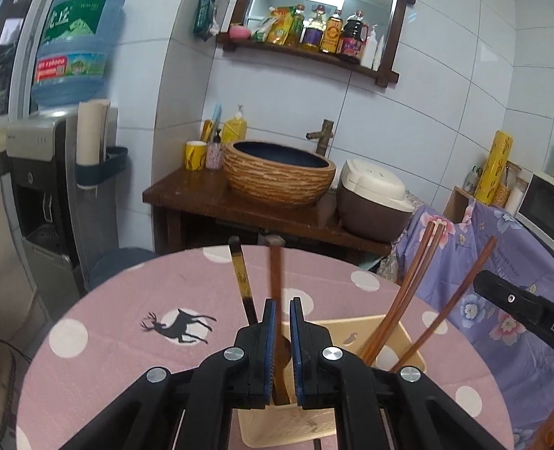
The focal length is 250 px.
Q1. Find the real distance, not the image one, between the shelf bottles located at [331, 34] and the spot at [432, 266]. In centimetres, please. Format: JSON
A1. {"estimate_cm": 93.7}

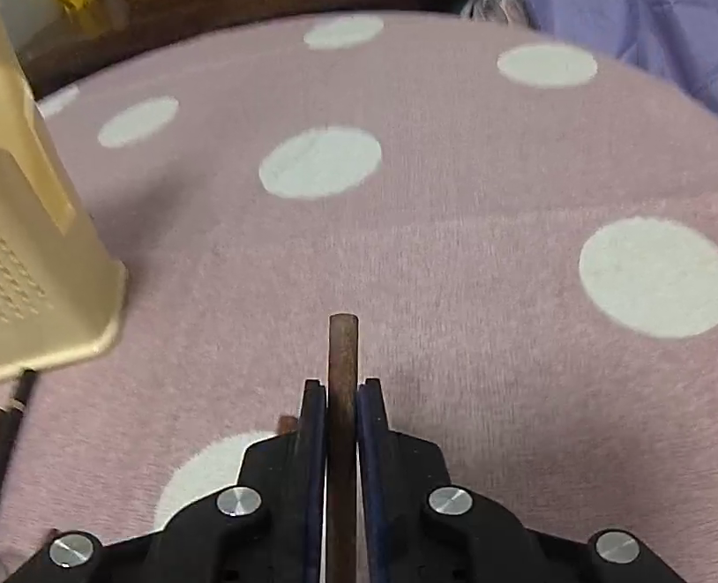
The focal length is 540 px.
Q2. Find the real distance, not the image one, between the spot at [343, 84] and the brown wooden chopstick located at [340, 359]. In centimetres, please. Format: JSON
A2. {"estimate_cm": 29.2}

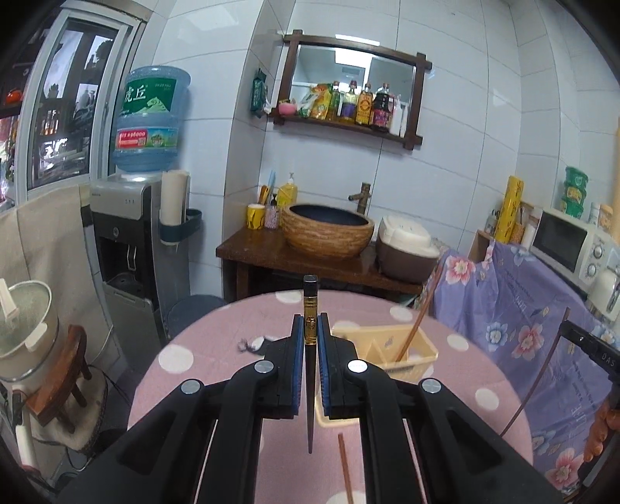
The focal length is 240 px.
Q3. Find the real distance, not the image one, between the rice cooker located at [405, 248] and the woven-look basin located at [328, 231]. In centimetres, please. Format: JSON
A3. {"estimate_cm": 27.4}

